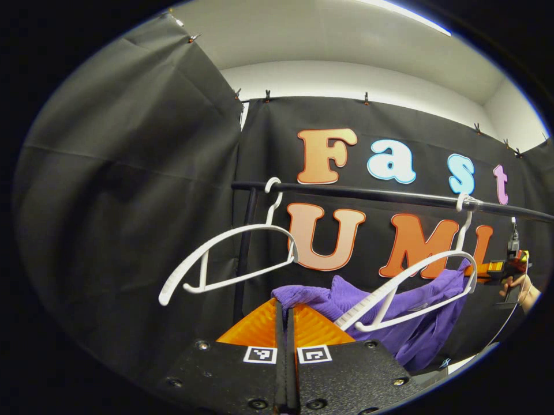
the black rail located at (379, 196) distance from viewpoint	8.6 inches
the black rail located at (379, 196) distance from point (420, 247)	23.1 inches
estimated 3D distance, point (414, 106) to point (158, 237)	53.4 inches
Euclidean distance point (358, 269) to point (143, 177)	31.1 inches
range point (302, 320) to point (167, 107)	24.1 inches
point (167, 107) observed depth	15.4 inches
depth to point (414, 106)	26.2 inches
